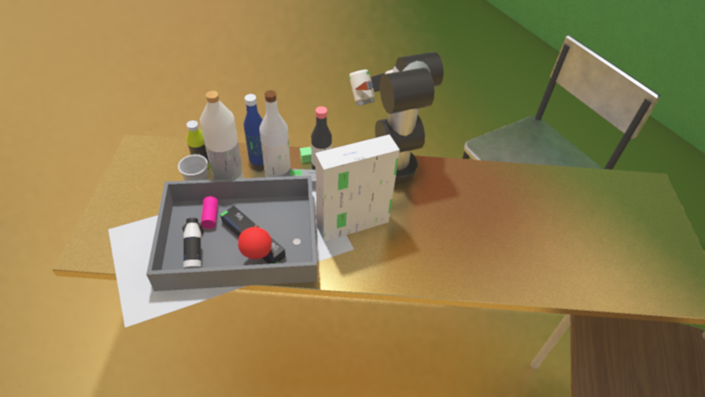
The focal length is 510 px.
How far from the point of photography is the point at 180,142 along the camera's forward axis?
5.259ft

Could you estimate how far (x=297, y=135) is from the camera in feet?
9.09

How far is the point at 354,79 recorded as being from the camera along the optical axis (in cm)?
166.5

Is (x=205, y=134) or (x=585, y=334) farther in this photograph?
(x=585, y=334)

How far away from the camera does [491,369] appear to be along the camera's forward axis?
193.7 centimetres

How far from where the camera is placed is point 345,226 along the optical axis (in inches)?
53.44

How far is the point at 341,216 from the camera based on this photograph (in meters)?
1.32

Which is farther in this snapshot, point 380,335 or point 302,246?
point 380,335

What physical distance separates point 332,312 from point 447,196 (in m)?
0.82

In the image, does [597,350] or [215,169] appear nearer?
[215,169]

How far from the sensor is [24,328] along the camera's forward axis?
6.459 feet

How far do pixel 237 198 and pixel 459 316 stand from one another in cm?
110.2

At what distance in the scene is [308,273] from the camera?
1.26 m

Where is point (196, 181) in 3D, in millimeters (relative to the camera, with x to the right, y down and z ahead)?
(-428, -46, 1396)

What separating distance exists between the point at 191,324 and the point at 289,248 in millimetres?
886

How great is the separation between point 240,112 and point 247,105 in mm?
1526

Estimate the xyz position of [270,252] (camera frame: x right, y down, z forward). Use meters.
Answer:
(-0.209, 0.137, 1.295)
